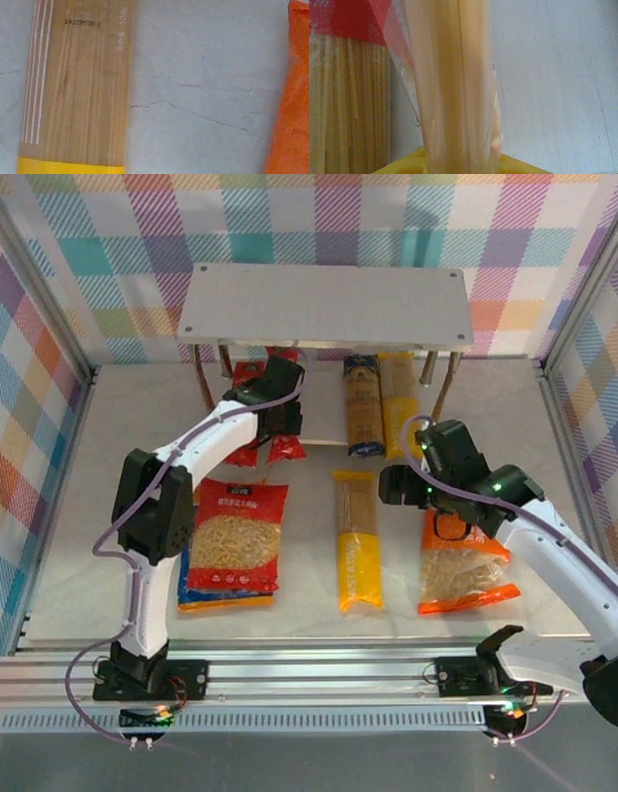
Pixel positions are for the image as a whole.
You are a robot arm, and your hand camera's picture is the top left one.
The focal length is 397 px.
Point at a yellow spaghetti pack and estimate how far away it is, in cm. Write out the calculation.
Location: (72, 155)
Edges: (23, 128), (126, 135)
Apparent size = √((126 - 23)² + (135 - 128)²) = 103 px
Real size ≈ 7.5 cm
Distance = focal length × real size / apparent size = 397 × 7.5 / 103 = 28.9 cm
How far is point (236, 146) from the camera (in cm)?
27.3
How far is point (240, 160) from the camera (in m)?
0.27
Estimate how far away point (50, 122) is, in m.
0.28
